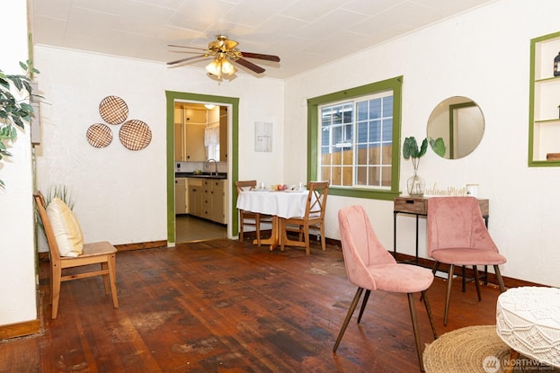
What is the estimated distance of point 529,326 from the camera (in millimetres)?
1767

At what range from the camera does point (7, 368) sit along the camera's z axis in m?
2.11

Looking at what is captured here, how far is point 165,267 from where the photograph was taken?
434 cm

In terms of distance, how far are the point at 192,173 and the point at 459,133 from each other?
260 inches

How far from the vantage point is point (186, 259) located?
4.74 meters

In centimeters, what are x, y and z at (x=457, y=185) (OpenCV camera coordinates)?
(186, -1, 392)

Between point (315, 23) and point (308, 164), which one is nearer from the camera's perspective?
point (315, 23)

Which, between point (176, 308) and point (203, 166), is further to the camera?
point (203, 166)

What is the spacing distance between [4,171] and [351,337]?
2.53 m

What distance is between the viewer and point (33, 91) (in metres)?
2.72

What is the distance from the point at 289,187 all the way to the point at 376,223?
1600 mm

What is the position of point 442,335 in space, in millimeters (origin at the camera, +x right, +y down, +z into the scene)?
(1095, 1005, 2515)

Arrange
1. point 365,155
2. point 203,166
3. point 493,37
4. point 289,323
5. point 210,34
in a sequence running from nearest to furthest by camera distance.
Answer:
point 289,323 < point 493,37 < point 210,34 < point 365,155 < point 203,166

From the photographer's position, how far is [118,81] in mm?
5170

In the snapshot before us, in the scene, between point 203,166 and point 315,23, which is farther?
point 203,166

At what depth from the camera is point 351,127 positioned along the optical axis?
5.46m

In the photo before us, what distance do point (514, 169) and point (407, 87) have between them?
5.17ft

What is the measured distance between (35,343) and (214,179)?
507 centimetres

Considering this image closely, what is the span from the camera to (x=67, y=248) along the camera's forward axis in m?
2.91

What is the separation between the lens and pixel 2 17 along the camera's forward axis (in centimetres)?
235

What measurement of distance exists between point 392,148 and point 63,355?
3.93 meters

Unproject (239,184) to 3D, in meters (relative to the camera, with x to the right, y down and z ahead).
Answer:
(-0.64, -0.03, 5.91)

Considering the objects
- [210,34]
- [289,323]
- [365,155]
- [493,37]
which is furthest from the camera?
[365,155]
